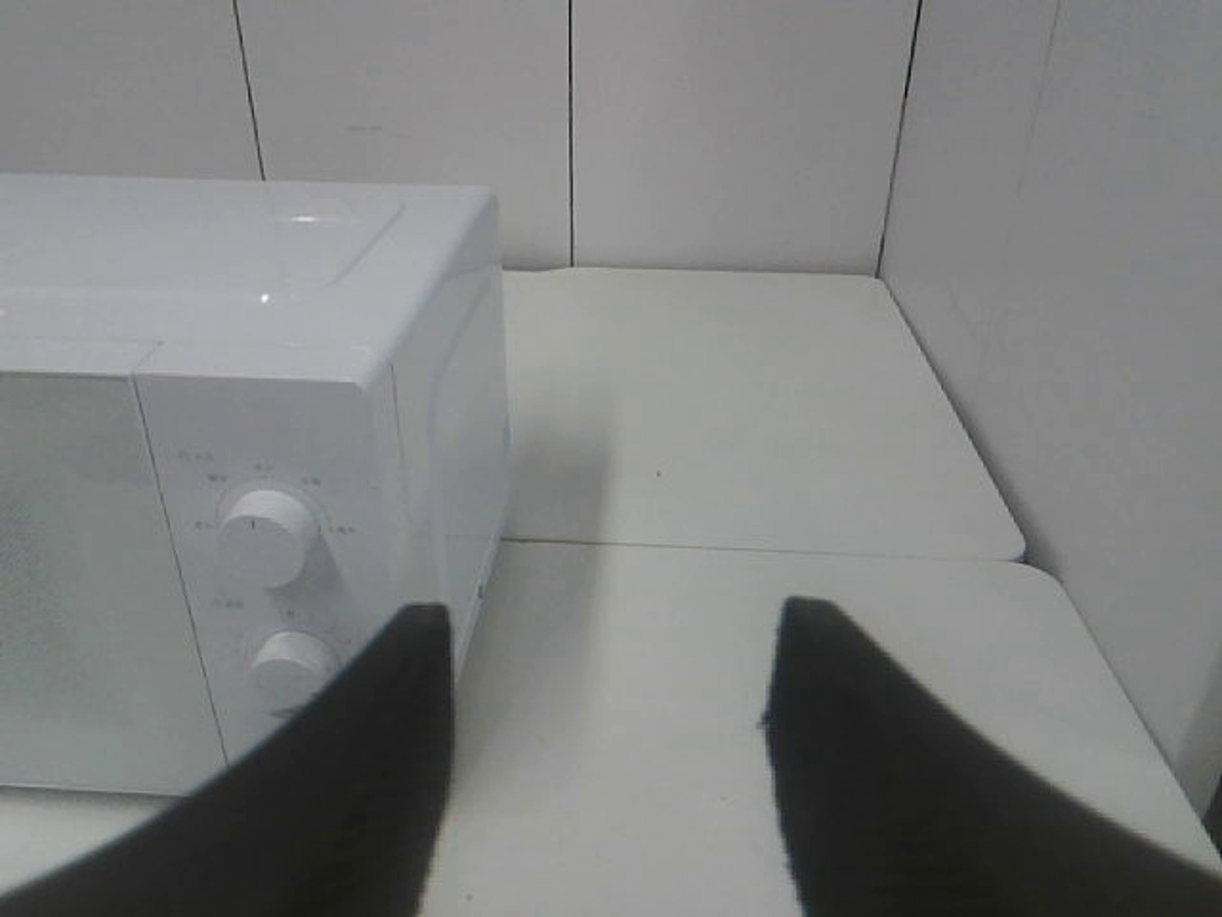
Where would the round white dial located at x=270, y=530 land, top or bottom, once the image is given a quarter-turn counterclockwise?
Bottom.
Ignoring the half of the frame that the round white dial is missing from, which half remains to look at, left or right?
Left.
